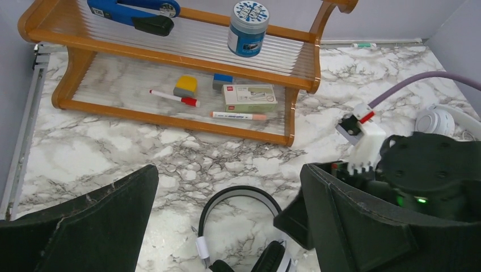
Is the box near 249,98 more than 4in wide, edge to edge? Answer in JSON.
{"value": false}
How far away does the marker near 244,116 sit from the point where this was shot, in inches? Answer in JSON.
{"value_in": 21.0}
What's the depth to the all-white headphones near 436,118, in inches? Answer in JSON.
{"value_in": 22.3}
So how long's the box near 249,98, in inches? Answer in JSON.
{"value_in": 4.3}
